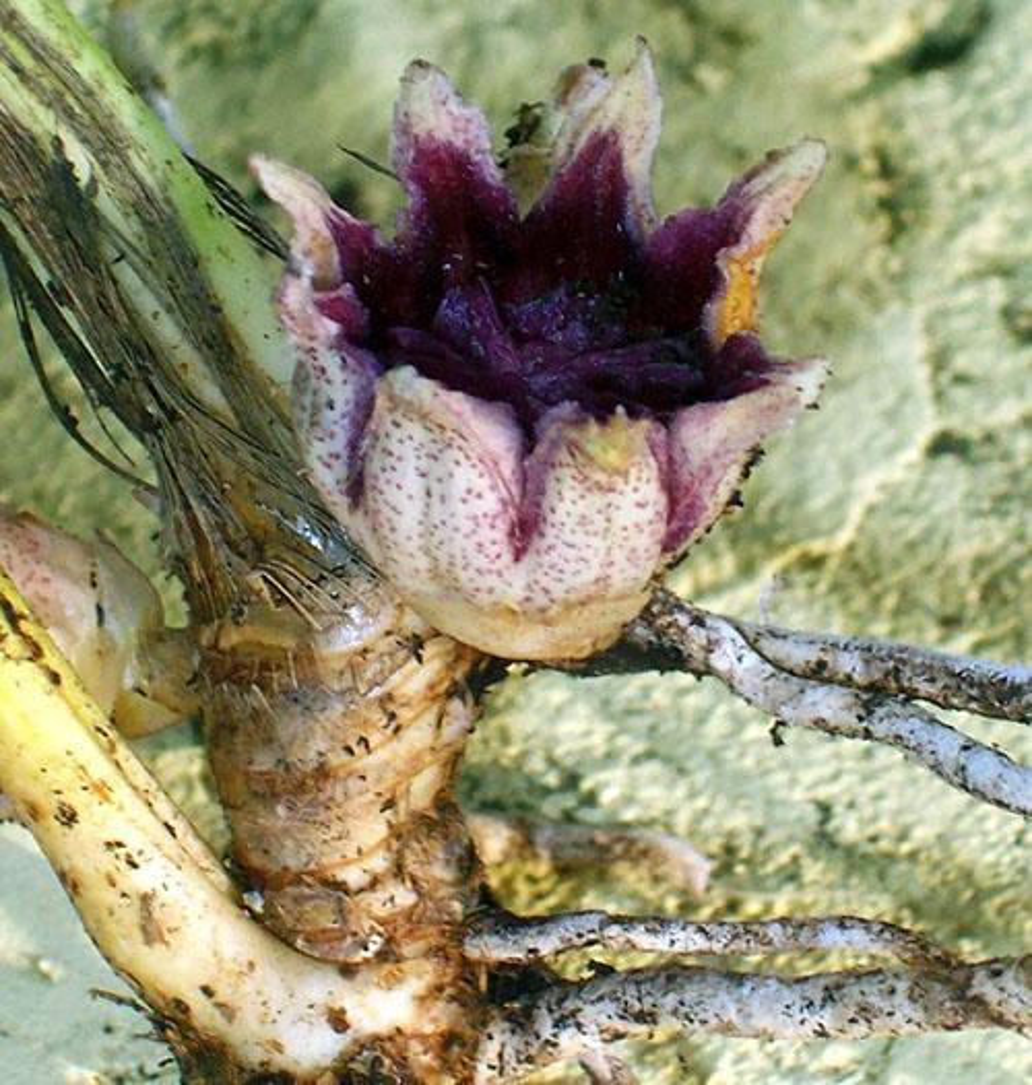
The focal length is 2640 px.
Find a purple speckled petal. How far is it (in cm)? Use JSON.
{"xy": [440, 489], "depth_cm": 10.6}
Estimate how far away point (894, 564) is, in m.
0.157
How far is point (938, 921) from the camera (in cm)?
14.5
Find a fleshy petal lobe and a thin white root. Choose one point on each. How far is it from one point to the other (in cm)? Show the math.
Fleshy petal lobe: at (758, 232), depth ≈ 11.0 cm
Thin white root: at (692, 937), depth ≈ 12.5 cm
Gap across the image ≈ 3.2 cm
Depth gap = 12.5 − 11.0 = 1.5 cm
Straight-line distance = √(gap across the image² + depth gap²) = √(3.2² + 1.5²) = 3.5 cm
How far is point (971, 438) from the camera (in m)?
0.160
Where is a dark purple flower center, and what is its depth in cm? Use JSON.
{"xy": [543, 289], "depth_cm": 11.5}
